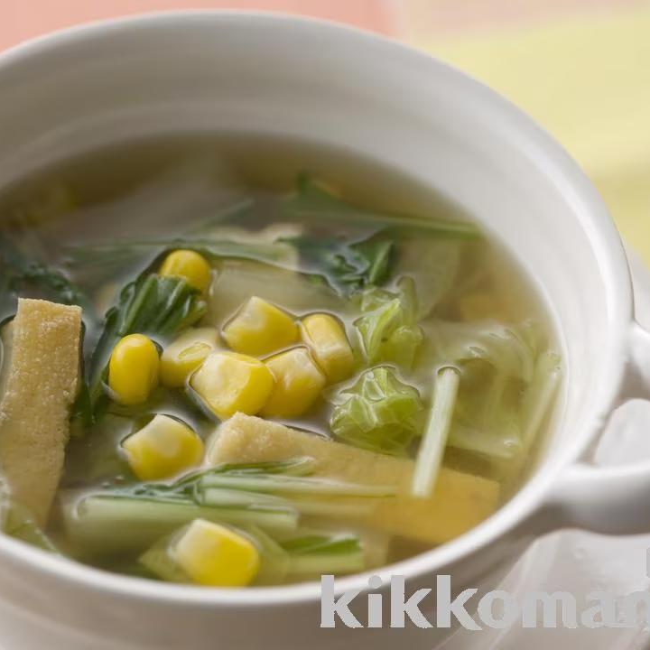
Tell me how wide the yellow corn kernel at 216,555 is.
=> 0.008 meters
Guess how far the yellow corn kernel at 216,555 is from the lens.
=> 0.215 meters
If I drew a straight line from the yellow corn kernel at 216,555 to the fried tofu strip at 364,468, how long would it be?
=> 0.029 meters
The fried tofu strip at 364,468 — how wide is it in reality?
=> 0.010 meters
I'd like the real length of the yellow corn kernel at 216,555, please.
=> 0.012 meters
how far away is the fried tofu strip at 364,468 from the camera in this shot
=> 0.232 meters
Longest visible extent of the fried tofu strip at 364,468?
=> 0.039 meters
